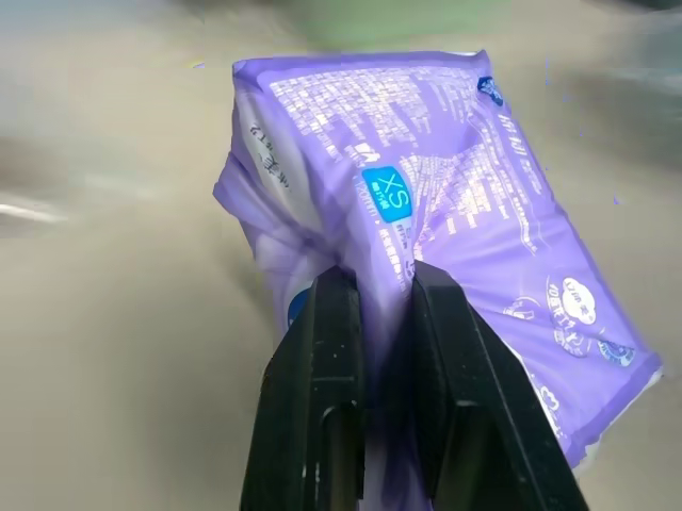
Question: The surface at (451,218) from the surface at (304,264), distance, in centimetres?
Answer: I'd say 4.1 centimeters.

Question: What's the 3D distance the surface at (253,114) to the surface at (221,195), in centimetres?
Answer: Around 3.3 centimeters.

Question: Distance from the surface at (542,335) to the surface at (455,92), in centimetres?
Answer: Around 7.6 centimeters.

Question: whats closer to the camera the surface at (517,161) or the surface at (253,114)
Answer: The closer one is the surface at (253,114).

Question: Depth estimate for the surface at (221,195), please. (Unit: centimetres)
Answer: It's 12.4 centimeters away.

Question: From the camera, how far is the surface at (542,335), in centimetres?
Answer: About 11.1 centimeters.

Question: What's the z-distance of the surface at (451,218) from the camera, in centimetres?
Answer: Depth: 11.2 centimeters.

